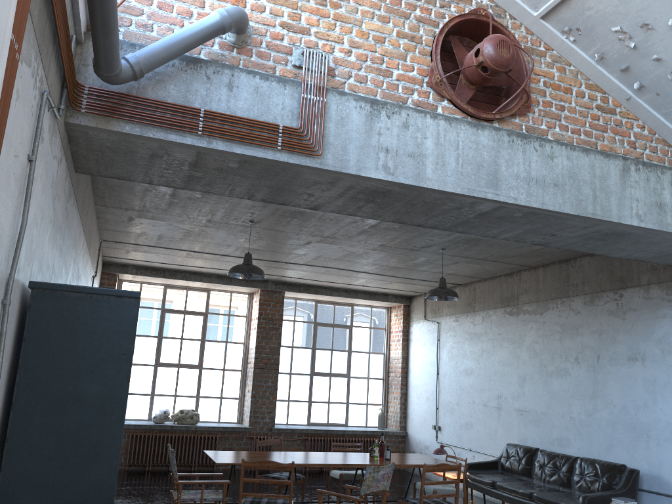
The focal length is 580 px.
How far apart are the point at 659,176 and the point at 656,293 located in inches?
92.9

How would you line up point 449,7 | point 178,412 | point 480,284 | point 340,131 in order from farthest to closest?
point 178,412 → point 480,284 → point 449,7 → point 340,131

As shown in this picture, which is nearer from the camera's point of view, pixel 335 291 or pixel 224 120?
pixel 224 120

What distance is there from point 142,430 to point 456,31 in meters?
9.40

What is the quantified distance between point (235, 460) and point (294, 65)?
14.9ft

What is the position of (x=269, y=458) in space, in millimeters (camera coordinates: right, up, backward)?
(-814, -2522, -7112)

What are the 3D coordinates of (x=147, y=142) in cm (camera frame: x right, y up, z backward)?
(-132, 77, -407)

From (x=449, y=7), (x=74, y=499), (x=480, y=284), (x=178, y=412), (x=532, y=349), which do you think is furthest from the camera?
(x=178, y=412)

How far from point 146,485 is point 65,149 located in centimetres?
726

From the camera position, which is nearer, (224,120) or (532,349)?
(224,120)

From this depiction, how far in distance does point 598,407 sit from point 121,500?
6897mm

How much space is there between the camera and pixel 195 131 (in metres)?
4.07

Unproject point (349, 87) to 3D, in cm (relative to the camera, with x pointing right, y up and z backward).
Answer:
(11, 133, -472)

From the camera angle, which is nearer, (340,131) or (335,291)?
(340,131)

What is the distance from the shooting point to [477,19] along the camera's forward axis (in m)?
5.25

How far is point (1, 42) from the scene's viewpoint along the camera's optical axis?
993 mm

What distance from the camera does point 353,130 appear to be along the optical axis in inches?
179

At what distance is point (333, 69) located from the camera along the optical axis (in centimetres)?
470

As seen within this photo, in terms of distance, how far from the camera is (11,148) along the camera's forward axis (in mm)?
2429

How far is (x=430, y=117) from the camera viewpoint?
482cm

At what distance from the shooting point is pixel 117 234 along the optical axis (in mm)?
9068

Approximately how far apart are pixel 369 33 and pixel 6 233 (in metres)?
3.40

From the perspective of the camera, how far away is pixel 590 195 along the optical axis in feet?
17.3
